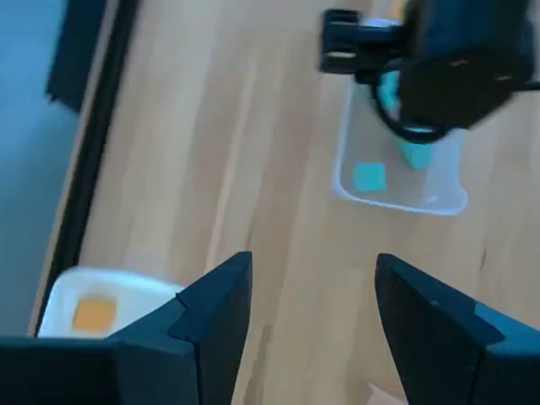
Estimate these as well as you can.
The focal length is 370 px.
what depth is the white tub located at (61, 295) at
around 35.4 cm

What's the camera's distance to the orange block located at (91, 315)?
around 39.1 cm

Ranking pixel (16, 294) and pixel (225, 119) by distance from the camera, which comes out farther?
pixel (16, 294)

the depth at pixel (153, 18)?
around 46.9 cm

From the camera, how far is pixel (478, 150)?
around 45.4 cm

